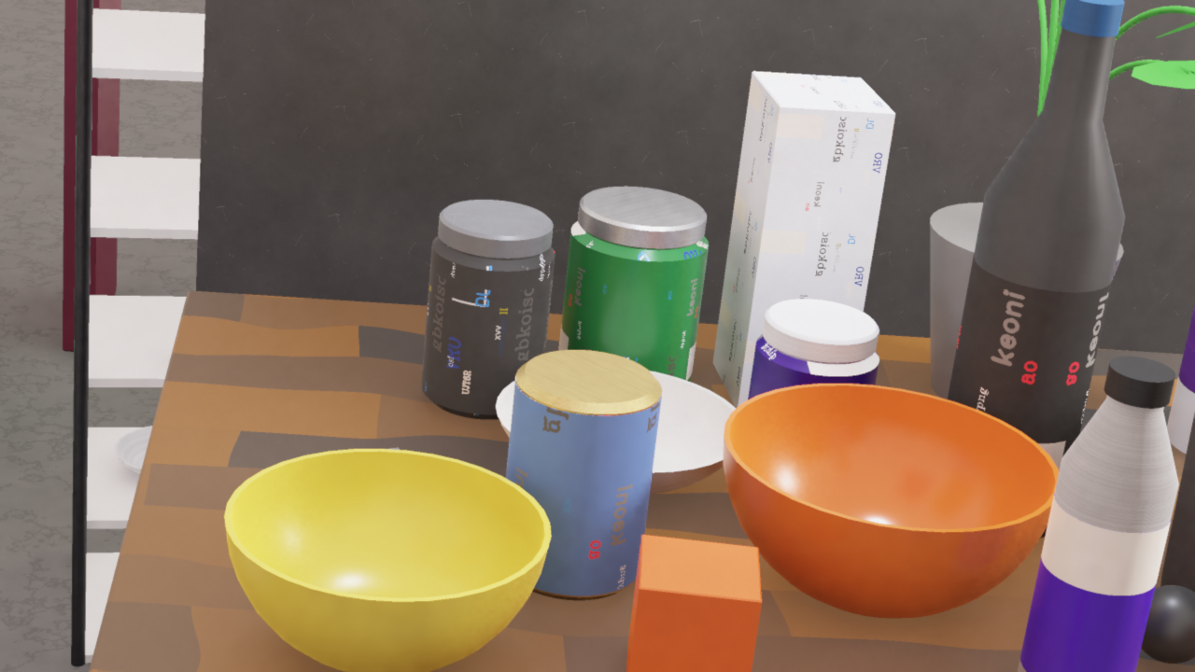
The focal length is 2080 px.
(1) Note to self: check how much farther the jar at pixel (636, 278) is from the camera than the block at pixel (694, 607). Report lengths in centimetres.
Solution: The jar at pixel (636, 278) sits 29.3 cm further back.
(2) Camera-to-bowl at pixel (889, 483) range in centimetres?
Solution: Looks like 115.4 cm.
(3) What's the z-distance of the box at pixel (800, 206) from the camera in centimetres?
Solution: Maybe 124.4 cm.
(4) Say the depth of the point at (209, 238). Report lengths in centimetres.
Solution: It's roughly 158.1 cm from the lens.
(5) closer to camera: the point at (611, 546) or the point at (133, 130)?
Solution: Looks like the point at (611, 546).
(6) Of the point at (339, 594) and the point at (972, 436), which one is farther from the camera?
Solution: Probably the point at (972, 436).
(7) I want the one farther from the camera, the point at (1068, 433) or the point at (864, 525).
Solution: The point at (1068, 433) is deeper.
